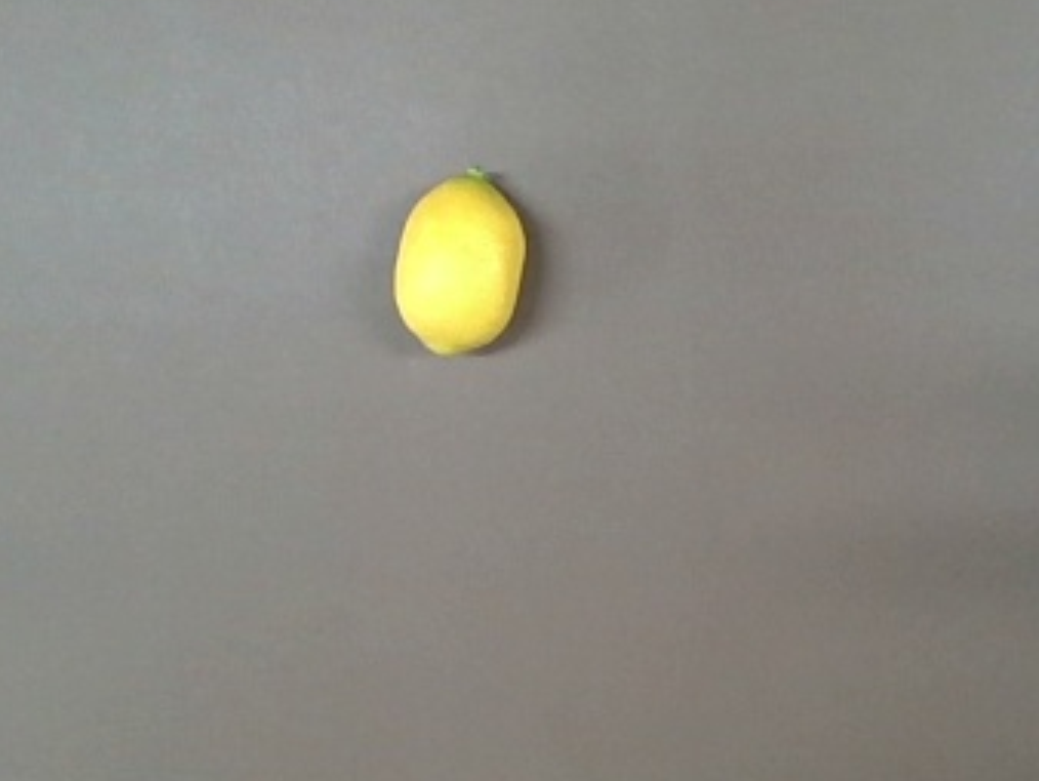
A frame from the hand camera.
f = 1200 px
To grasp the yellow lemon at (462, 247), the gripper must open about 0.058 metres.
At full length, the yellow lemon at (462, 247) measures close to 0.093 metres.
Judging by eye, the yellow lemon at (462, 247) is 0.573 metres from the camera.
